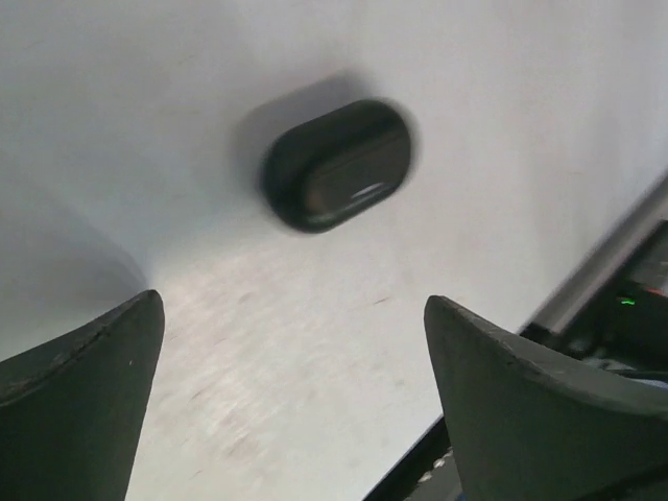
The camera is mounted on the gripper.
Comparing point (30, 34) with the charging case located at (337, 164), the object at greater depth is the charging case located at (337, 164).
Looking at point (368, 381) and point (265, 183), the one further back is point (368, 381).
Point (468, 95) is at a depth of twenty-two centimetres.
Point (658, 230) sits forty centimetres from the camera.
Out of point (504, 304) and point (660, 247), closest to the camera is point (504, 304).
